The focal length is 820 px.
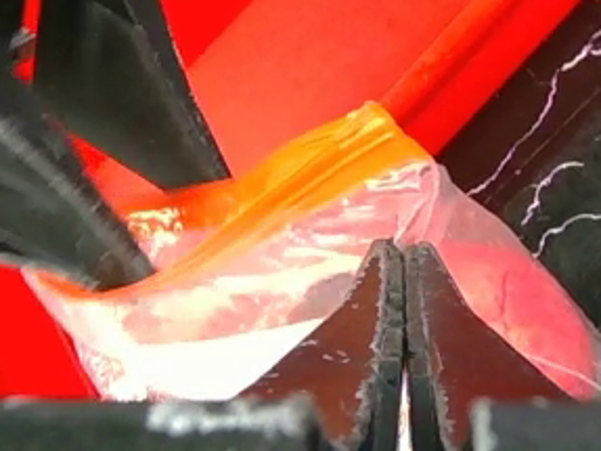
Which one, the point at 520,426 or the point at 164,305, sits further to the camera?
the point at 164,305

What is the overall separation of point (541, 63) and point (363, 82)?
103mm

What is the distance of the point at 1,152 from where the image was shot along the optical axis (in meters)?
0.210

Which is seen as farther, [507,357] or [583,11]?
[583,11]

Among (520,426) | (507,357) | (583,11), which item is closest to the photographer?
(520,426)

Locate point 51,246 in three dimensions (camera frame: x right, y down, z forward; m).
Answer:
(-0.064, 0.005, 0.225)

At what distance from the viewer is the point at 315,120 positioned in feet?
1.529

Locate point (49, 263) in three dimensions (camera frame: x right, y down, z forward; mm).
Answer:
(-65, 9, 228)

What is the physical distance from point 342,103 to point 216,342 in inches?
11.01

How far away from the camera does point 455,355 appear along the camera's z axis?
9.2cm

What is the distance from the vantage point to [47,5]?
9.49 inches

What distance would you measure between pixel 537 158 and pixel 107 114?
0.218 metres

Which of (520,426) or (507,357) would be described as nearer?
(520,426)

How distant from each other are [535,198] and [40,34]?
23.5 cm

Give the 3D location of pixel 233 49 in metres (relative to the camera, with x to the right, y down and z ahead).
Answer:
(-0.041, -0.111, 0.518)

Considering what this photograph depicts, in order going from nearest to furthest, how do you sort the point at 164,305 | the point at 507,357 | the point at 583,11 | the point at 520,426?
the point at 520,426
the point at 507,357
the point at 164,305
the point at 583,11

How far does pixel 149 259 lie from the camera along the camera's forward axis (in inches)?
8.72

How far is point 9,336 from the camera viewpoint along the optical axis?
48.2cm

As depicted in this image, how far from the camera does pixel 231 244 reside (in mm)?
200

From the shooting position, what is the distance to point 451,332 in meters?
0.099

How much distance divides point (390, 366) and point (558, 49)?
34.3 cm

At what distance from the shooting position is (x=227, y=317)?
199mm

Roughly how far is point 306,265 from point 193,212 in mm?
48
